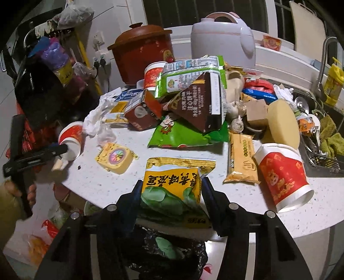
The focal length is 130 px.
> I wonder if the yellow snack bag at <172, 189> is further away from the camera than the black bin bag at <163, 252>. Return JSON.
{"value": false}
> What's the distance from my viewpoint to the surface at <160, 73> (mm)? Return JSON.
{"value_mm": 260}
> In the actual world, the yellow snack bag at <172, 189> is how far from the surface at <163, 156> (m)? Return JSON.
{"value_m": 0.104}
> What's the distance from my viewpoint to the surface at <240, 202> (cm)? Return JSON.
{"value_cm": 13.6}
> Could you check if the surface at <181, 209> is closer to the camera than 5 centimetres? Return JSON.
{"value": false}
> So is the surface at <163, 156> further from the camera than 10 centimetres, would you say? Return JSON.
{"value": true}
